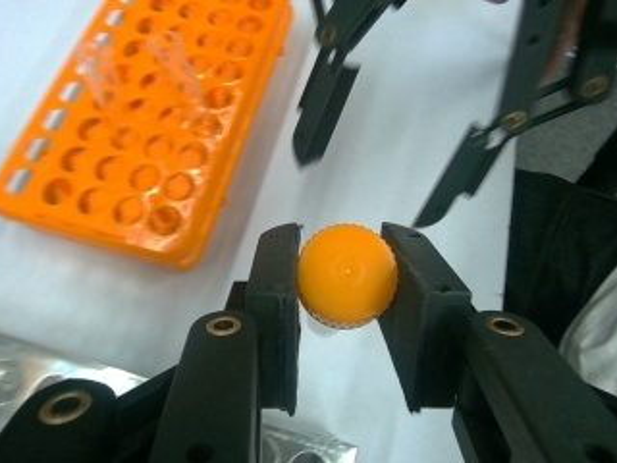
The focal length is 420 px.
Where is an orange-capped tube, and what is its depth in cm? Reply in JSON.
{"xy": [348, 265], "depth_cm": 8.3}
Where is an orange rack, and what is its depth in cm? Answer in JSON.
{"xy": [114, 176], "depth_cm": 25.2}
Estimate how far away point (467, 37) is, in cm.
36.1
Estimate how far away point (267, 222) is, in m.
0.293
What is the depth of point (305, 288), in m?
0.085
